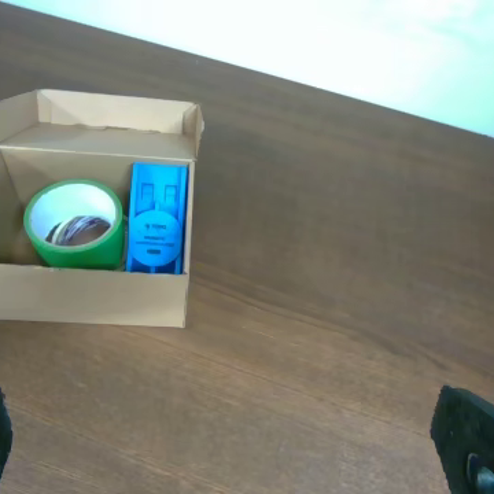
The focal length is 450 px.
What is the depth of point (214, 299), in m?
0.47
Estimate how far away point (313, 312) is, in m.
0.47
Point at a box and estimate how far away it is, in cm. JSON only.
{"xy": [69, 135], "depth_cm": 48.4}
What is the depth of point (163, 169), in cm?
44.2
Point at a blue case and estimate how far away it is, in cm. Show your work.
Position in the image: (157, 203)
Edge pixels: (130, 217), (185, 220)
Size in the image = √((185 − 130)² + (220 − 217)²) = 55 px
Real size ≈ 5.2 cm
Distance from the camera = focal length × real size ÷ size in the image = 450 × 5.2 ÷ 55 = 42.5 cm
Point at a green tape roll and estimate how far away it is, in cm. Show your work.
Position in the image: (74, 199)
Edge pixels: (24, 224), (122, 224)
Size in the image = 122 − 24 = 98 px
Real size ≈ 9.2 cm
Distance from the camera = focal length × real size ÷ size in the image = 450 × 9.2 ÷ 98 = 42.2 cm
